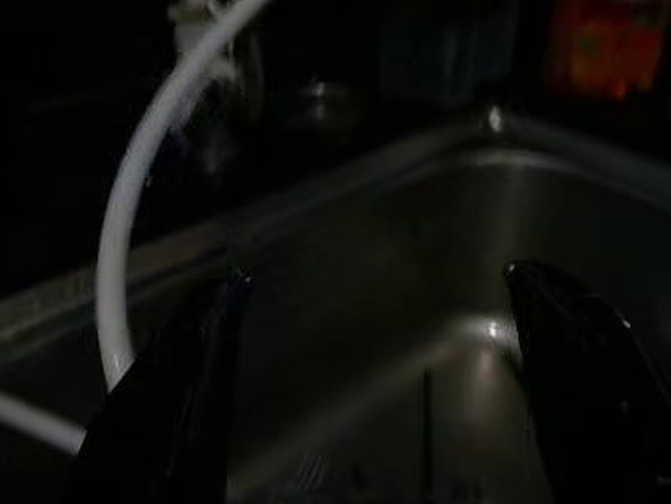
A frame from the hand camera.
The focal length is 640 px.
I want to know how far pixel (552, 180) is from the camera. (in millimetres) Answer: around 539 mm
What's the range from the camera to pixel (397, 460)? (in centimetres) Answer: around 53.0 cm
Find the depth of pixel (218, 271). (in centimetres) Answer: around 42.1 cm
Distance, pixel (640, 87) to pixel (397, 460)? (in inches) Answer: around 15.3 in
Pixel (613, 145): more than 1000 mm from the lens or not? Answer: no
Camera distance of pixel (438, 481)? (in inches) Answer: around 20.4 in
